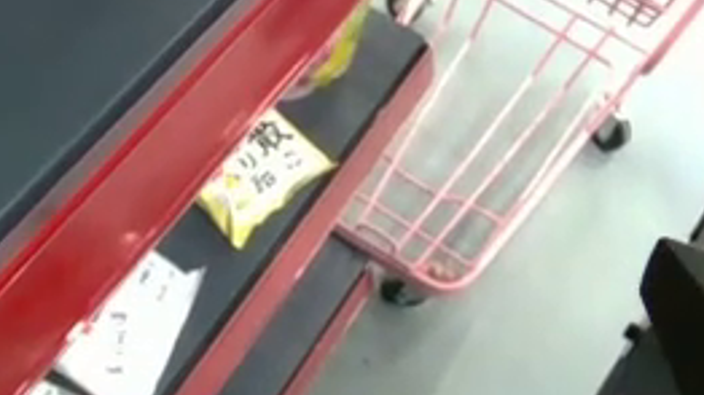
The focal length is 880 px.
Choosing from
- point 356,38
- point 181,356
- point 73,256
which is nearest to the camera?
point 73,256

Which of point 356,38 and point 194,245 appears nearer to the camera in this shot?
point 194,245

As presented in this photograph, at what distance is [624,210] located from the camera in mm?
1598

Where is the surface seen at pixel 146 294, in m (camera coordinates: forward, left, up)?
(0.662, 0.160, -0.075)

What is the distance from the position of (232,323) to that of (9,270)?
474 mm

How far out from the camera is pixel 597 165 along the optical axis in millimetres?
1637

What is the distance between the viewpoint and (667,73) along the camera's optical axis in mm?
1814

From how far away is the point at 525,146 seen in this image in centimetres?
158.2

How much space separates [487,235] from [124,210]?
119.1 cm

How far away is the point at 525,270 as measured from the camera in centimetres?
146.4

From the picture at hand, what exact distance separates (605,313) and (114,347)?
1.027m

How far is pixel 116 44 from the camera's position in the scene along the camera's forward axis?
0.292m

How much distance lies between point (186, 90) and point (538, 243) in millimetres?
1265

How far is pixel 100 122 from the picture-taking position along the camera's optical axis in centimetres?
27.2

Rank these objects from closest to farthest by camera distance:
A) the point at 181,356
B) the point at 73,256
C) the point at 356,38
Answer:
the point at 73,256 < the point at 181,356 < the point at 356,38

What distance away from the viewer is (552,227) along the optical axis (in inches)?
60.21

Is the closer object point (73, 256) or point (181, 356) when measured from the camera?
point (73, 256)

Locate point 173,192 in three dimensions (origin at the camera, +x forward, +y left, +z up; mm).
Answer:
(295, 61, 2)

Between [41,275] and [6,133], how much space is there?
48 millimetres

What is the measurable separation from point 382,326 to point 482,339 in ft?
0.536

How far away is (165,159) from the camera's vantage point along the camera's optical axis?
289 millimetres

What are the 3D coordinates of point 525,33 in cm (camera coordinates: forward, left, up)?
(174.4, -31.3, 29.8)
